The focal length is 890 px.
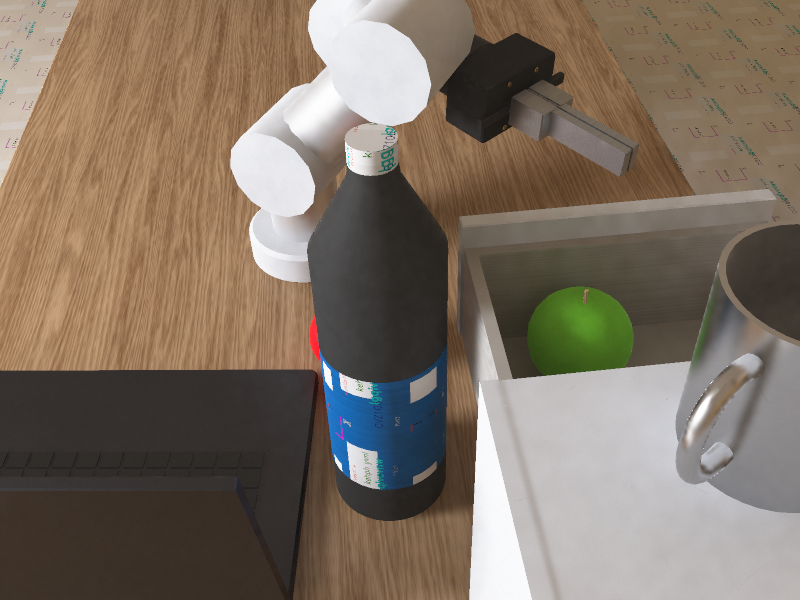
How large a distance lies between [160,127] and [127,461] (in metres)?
0.539

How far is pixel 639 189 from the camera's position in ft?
3.231

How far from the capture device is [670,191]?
980 millimetres

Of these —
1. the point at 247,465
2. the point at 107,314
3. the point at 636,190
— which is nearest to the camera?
the point at 247,465

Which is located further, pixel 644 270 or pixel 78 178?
pixel 78 178

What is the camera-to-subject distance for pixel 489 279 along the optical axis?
0.599m

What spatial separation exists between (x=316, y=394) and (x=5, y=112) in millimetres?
1970

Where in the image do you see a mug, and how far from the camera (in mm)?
[759, 359], 349 mm

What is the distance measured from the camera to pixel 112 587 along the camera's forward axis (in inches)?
22.70

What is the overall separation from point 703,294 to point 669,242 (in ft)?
0.201

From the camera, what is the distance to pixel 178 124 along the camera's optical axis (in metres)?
1.116

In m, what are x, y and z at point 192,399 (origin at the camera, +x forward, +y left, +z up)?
(0.756, 0.177, -0.085)

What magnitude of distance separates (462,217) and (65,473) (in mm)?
379

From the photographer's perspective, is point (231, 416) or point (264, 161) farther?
point (264, 161)

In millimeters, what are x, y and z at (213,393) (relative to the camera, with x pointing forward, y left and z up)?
(760, 160, -80)

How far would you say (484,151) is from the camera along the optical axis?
1051 millimetres

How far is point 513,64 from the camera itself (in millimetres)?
746

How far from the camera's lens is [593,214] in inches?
22.91
